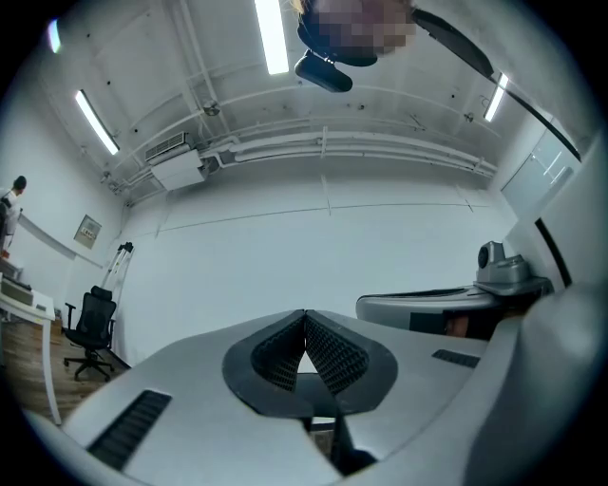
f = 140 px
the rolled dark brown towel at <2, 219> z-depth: Not in frame.
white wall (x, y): <332, 257>
